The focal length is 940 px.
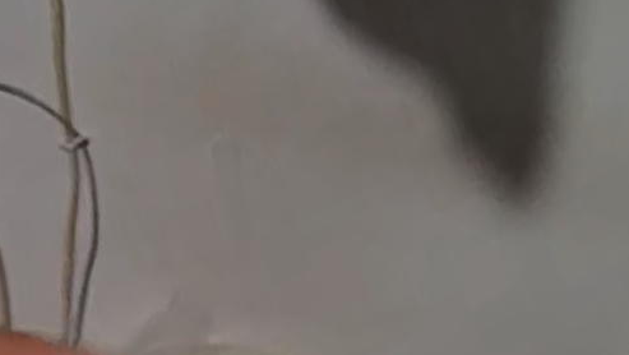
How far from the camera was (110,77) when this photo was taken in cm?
97.8

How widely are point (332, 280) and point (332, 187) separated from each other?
0.126 meters

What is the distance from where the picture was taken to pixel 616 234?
107.8cm

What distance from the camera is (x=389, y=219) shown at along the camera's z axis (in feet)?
3.839

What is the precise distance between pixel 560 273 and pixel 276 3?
48.7 centimetres

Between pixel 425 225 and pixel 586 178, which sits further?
pixel 425 225

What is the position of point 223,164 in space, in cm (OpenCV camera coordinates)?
(-10.6, -1.6, 108.6)

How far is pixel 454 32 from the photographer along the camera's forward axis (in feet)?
3.527

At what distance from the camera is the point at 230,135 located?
1063 mm

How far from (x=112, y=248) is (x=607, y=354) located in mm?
612

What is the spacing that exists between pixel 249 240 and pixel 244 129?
0.148 metres

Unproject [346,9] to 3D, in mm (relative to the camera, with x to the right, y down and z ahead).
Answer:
(32, -174, 975)

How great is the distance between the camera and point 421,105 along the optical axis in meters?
1.104

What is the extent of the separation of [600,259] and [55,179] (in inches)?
24.97

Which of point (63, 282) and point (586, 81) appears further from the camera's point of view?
point (63, 282)

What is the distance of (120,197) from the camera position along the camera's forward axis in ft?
3.581

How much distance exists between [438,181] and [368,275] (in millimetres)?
149

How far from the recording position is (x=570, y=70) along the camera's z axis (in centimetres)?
102.7

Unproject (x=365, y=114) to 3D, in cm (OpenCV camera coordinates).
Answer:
(5.9, -7.4, 109.8)

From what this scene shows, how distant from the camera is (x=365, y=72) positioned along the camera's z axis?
106.1 centimetres
